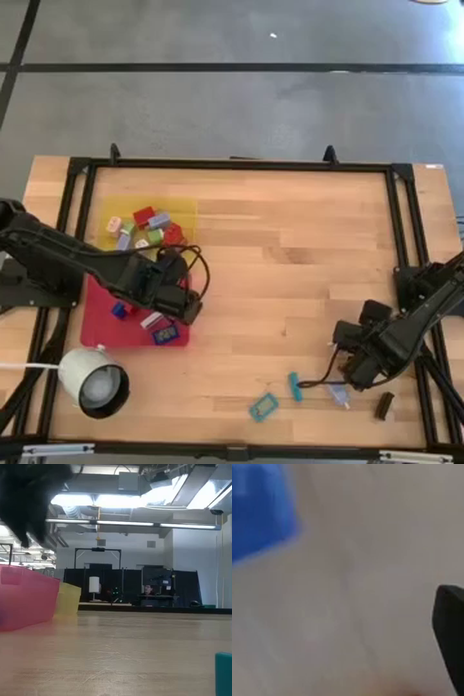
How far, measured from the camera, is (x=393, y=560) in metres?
0.13

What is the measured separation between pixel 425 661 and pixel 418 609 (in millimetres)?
17

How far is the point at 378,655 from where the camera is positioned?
13.8cm

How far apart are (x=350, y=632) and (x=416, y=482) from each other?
0.04m

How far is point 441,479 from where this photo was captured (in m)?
0.12

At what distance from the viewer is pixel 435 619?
116mm

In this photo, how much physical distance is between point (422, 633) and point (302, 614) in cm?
3.6

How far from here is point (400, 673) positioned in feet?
0.47

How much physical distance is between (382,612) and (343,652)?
0.01 m

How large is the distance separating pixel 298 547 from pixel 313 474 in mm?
19

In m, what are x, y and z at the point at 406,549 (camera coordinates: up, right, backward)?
(0.008, 0.015, -0.128)

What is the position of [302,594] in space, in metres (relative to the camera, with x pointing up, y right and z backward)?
(-0.004, -0.012, -0.123)

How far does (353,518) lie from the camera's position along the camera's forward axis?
0.394 feet

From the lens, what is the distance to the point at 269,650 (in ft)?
0.41

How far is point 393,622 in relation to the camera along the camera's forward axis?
0.445ft

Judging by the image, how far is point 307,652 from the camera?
0.428ft

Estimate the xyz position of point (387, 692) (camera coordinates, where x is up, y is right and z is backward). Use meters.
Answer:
(-0.032, 0.010, -0.144)
